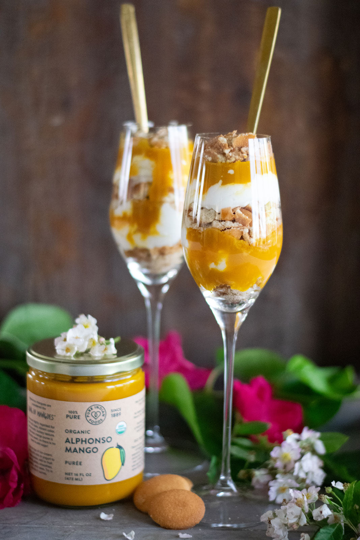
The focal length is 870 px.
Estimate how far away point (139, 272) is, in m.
0.73
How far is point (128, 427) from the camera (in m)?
0.61
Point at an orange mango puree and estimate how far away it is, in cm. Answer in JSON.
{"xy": [85, 395], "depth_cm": 59.4}
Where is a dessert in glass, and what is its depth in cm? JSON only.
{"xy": [230, 263], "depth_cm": 59.4}
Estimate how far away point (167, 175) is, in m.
0.69
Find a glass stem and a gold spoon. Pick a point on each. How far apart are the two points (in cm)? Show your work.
Glass stem: pixel (229, 354), depth ~ 63.5 cm
Gold spoon: pixel (134, 63), depth ~ 69.8 cm
Offset across the image ~ 23.8 cm
Depth offset = 69.8 - 63.5 = 6.3 cm
Distance = sqrt(offset across the image**2 + depth offset**2) = sqrt(23.8**2 + 6.3**2) = 24.6 cm
